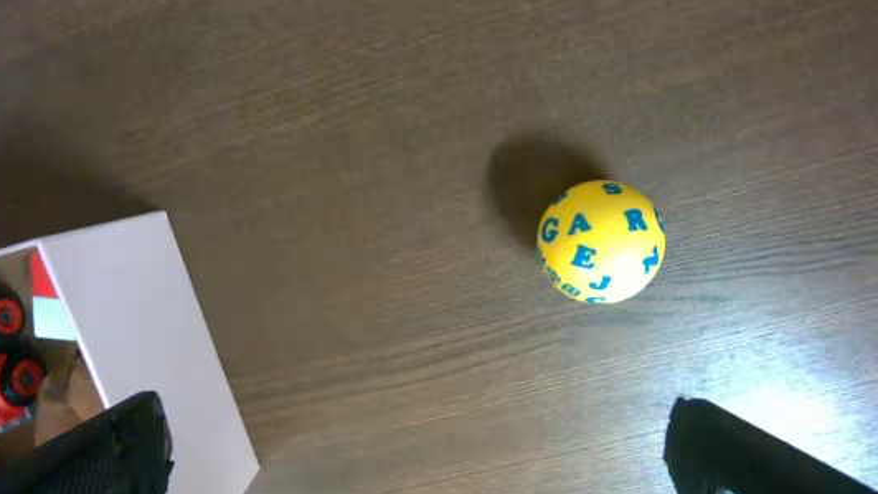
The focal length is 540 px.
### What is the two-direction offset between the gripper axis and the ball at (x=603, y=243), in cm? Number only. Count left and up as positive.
-9, -4

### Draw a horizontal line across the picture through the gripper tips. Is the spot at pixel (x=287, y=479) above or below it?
below

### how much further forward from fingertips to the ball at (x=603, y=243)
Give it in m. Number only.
0.16

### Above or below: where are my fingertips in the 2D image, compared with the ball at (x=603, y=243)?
below

